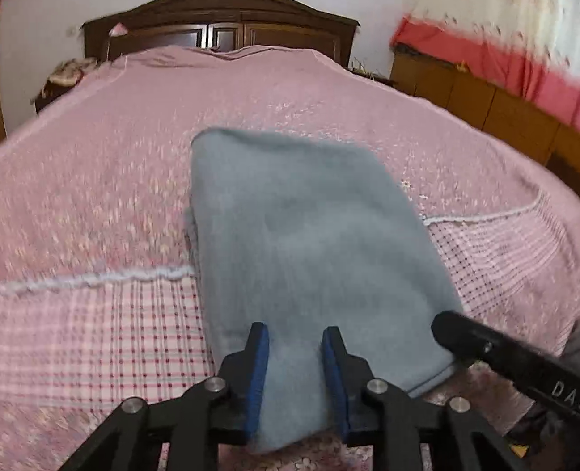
How far does pixel x=262, y=318 lie from the point of view of this shot? Report lengths in centimetres. Just the number.

11.6

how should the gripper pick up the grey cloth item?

Pinch the layers together at an edge and lift slowly so it keeps its shape.

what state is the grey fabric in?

folded over in layers

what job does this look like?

folding laundry on a bed

The folded grey pants at x=304, y=244 to pixel x=262, y=318, how far? Report lengths in centimetres. Just the number.

4.8

Quick one: depth of the folded grey pants at x=304, y=244? Report lengths in centimetres. Just the number.

14.7

